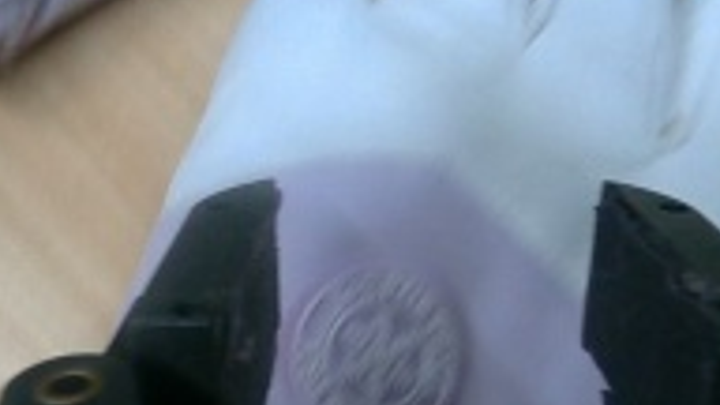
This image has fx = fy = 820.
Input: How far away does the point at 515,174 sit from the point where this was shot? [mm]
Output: 135
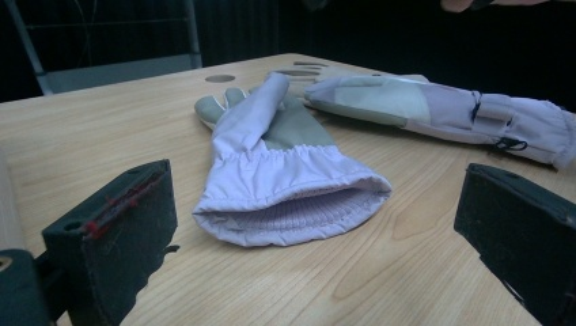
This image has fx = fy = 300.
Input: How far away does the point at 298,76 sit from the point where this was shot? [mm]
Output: 467
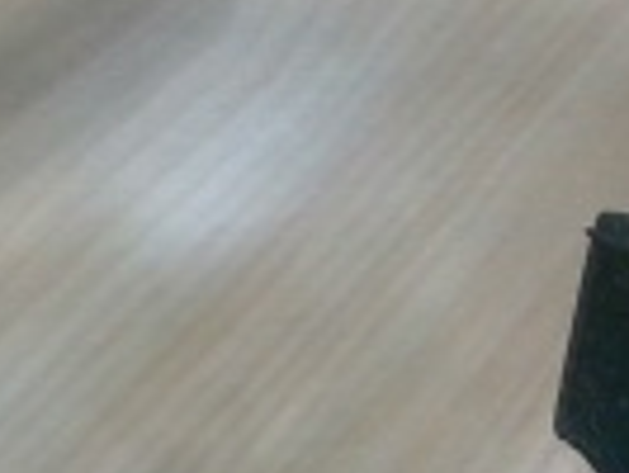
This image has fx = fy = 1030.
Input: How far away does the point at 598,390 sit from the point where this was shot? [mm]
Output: 103
